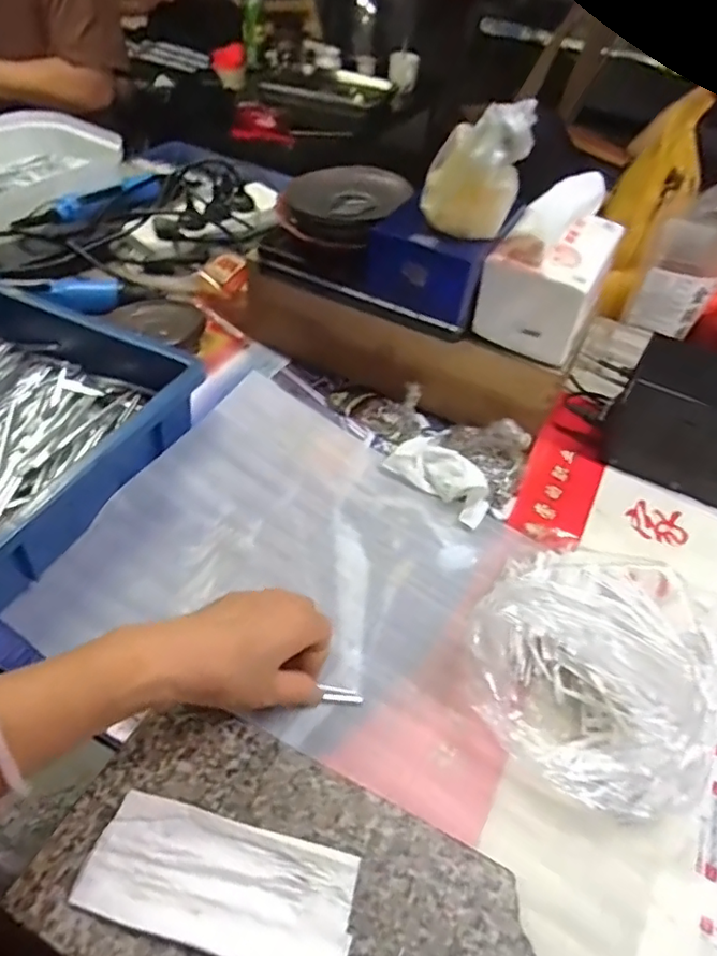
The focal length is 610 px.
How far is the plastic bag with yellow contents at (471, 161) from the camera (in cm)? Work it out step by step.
Edges: (498, 103), (455, 238)
Physical size ≈ 10.9 cm
Apparent size = √((498 − 455)² + (238 − 103)²) = 142 px
Depth = focal length × physical size / apparent size = 610 × 10.9 / 142 = 46.8 cm
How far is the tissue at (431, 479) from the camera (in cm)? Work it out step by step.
Edges: (397, 446), (487, 512)
Physical size ≈ 9.9 cm
Apparent size = √((487 − 397)² + (512 − 446)²) = 112 px
Depth = focal length × physical size / apparent size = 610 × 9.9 / 112 = 53.9 cm
